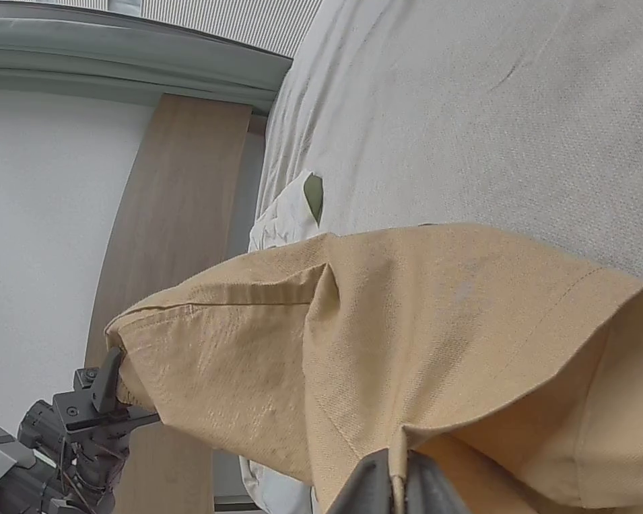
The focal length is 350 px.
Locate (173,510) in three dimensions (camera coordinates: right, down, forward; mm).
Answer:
(-443, 683, 817)

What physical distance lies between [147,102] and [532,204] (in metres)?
1.64

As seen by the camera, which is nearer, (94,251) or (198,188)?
(94,251)

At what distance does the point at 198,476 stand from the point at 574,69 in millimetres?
1138

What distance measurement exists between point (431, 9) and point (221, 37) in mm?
1226

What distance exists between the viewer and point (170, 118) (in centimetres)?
134.5

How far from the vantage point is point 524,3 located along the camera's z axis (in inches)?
7.44

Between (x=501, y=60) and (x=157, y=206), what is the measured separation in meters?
1.20

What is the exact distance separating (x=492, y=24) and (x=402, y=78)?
5.57 inches

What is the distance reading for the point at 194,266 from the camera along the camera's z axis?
44.84 inches

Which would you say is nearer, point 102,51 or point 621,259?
point 621,259

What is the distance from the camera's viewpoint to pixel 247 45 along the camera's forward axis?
1272mm

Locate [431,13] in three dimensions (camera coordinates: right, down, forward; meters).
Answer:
(0.104, -0.258, 0.311)

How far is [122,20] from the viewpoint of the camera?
3.759 ft

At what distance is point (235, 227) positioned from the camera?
51.63 inches

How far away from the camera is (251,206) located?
1.38 metres

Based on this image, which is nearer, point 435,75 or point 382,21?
point 435,75

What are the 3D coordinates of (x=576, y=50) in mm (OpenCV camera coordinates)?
(138, -122, 147)

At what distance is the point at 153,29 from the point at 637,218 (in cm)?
156.1

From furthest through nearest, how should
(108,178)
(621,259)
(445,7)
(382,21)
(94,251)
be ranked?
(108,178), (94,251), (382,21), (445,7), (621,259)

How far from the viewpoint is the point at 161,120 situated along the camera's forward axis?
1.33 metres

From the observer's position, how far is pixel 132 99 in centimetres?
138.7

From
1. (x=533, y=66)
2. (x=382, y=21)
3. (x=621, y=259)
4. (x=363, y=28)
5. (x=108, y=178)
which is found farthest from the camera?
(x=108, y=178)
